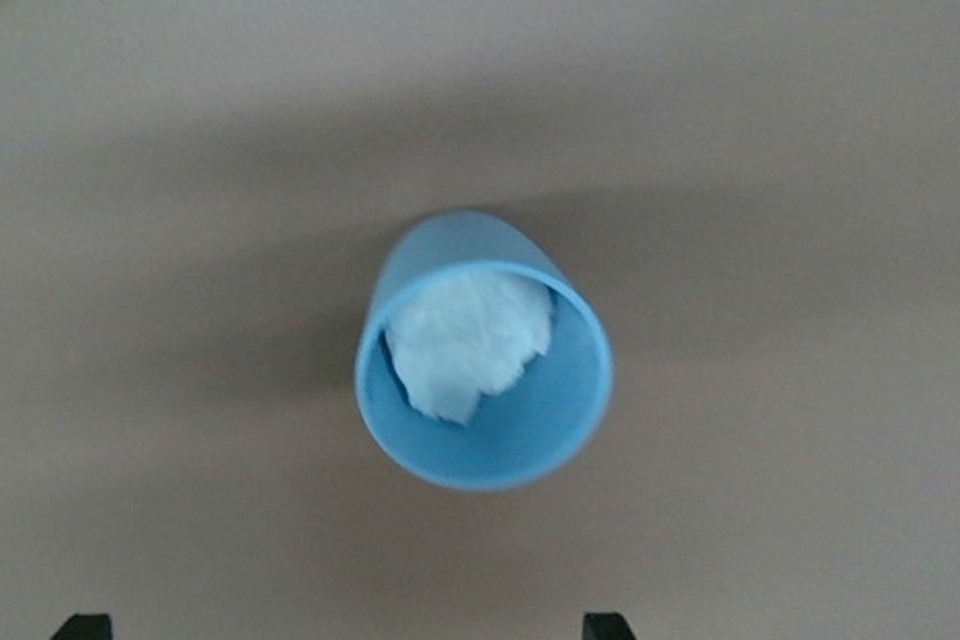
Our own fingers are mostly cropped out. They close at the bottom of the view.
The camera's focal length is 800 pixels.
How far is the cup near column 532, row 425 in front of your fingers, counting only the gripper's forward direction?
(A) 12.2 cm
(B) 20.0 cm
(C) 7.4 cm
A
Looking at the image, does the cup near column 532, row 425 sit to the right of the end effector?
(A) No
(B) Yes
B
